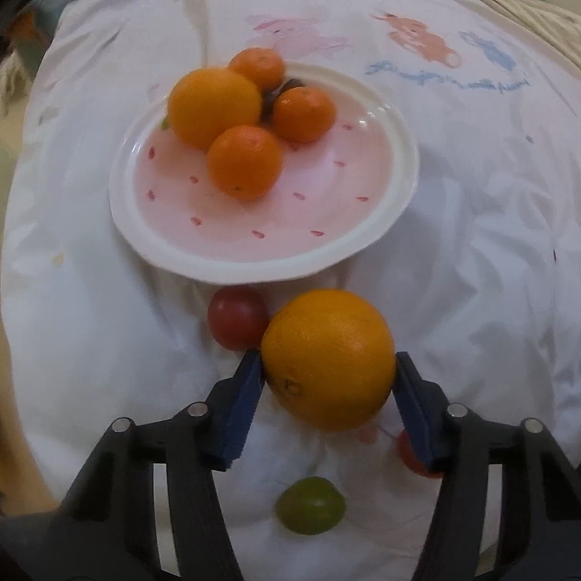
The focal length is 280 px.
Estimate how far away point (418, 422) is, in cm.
7.6
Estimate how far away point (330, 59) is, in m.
0.20
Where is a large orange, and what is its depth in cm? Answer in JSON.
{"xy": [328, 347], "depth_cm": 9.7}
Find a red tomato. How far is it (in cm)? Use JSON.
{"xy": [239, 319], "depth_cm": 12.3}
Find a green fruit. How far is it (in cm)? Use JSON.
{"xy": [311, 507], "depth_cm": 9.6}
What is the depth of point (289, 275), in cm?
12.0
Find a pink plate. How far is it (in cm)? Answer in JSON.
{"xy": [341, 190], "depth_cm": 16.8}
